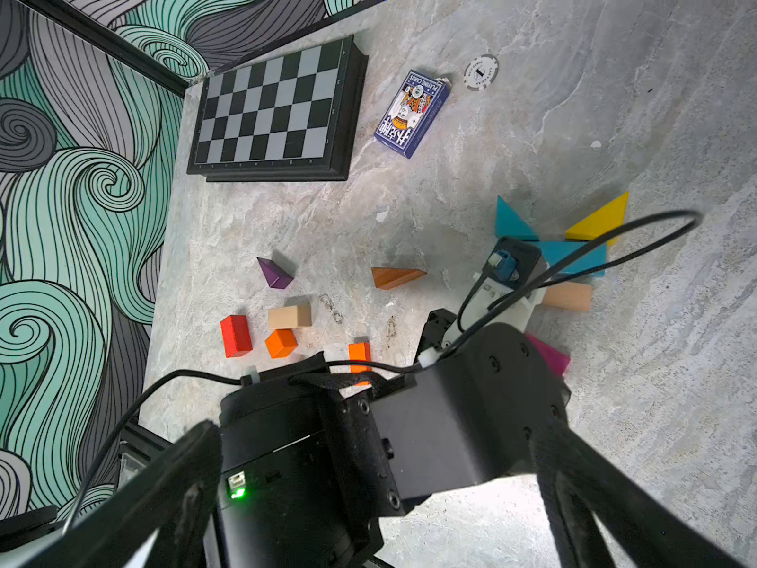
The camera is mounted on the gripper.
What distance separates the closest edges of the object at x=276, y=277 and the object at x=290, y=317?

34 millimetres

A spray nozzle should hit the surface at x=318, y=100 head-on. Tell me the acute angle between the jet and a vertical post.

1°

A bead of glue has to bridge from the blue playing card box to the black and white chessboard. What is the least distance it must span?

48 millimetres

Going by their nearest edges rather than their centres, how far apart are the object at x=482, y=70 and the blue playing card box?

20 millimetres

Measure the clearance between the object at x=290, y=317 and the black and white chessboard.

170 millimetres

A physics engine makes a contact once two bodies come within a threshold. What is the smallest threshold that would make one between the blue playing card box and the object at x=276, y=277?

223 millimetres

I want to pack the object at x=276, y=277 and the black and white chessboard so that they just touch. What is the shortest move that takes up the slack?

118 millimetres

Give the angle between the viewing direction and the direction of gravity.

29°

